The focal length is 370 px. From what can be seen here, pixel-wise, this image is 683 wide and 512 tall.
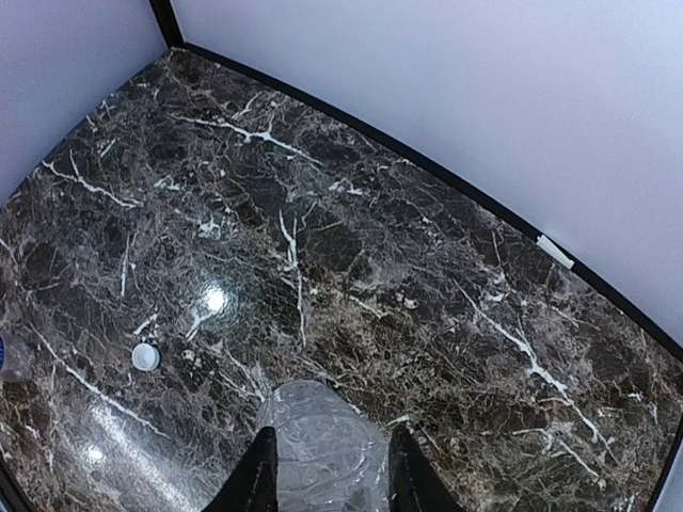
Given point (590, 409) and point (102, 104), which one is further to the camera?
point (102, 104)

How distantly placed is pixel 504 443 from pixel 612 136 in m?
0.346

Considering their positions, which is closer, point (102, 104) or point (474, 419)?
point (474, 419)

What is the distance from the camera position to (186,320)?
399 mm

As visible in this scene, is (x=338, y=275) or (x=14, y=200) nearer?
(x=338, y=275)

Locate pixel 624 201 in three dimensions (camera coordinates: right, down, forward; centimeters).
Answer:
(33.6, -6.4, 32.3)

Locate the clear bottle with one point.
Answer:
(320, 475)

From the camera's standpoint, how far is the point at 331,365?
0.378 meters

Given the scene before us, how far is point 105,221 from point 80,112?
0.308m

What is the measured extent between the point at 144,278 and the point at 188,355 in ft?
0.385

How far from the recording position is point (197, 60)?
591mm

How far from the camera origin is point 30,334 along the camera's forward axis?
15.21 inches

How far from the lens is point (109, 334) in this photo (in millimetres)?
390

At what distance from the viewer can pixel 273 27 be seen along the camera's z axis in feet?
1.569

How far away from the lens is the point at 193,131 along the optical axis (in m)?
0.513

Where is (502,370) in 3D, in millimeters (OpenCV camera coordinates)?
(192, 128, 370)

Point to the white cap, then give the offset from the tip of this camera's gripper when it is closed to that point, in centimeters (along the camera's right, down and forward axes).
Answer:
(145, 356), offset (-21.1, 6.1, 27.6)

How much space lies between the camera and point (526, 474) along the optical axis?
0.320 meters

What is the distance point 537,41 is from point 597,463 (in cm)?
47.6
